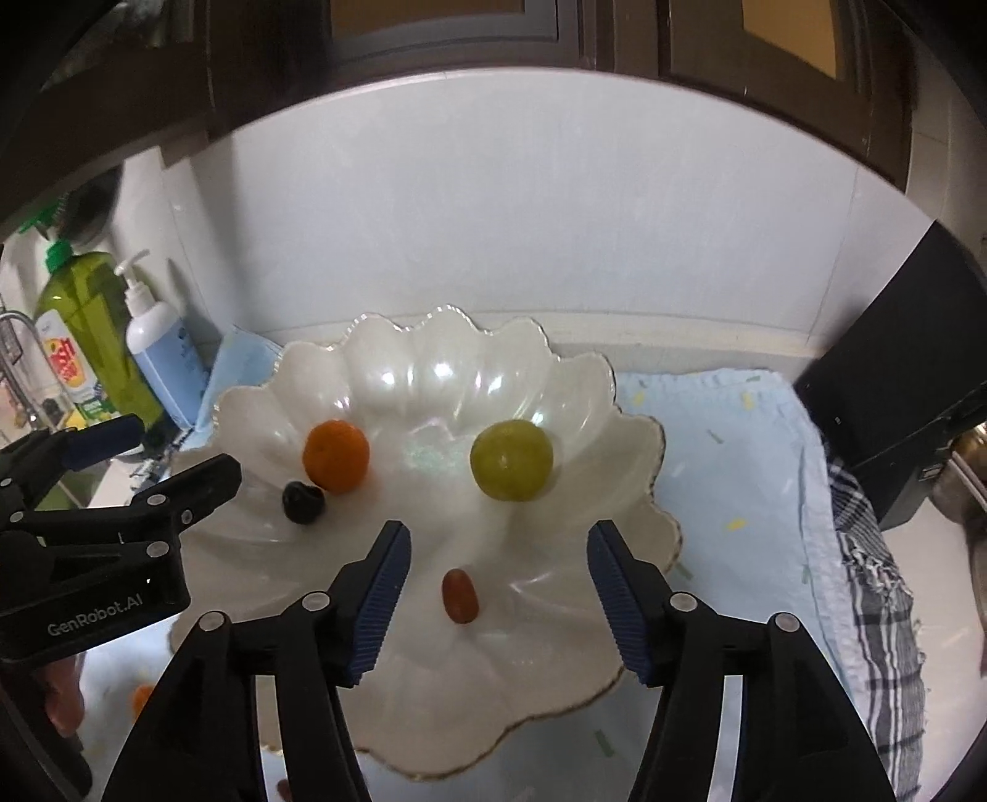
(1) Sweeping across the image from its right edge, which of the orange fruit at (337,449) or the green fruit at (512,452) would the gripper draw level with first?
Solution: The green fruit
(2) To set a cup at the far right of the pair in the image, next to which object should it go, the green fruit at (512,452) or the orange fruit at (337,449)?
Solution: The green fruit
